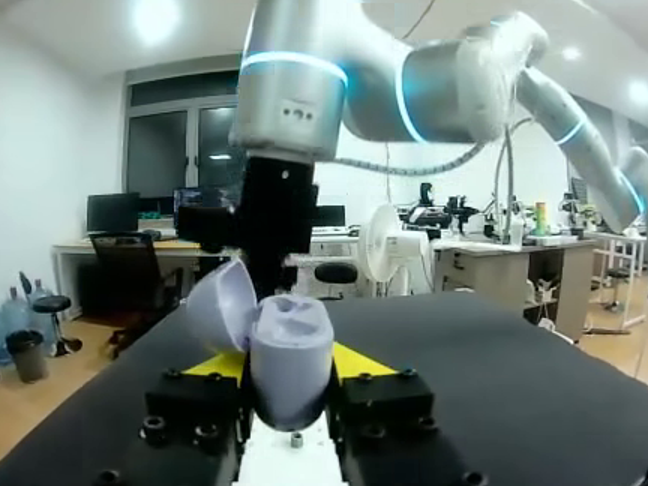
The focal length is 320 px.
Depth reading at the earbud case @ 290,359? Tell me briefly.
Answer: Maybe 0.09 m.
I wonder if pixel 63,374 is further away from the camera than pixel 351,248.
Answer: no
depth from camera for pixel 326,440
Tell me briefly.
Answer: Approximately 0.24 m.
What is the depth value of pixel 117,167? Tell me briefly.
Answer: Maybe 2.76 m.
How far does the camera sit from pixel 114,102? Tell me briefly.
Answer: Approximately 2.65 m.
Estimate the real-world distance between pixel 351,248 and pixel 114,102. Tell me briefly.
Answer: Roughly 2.95 m.
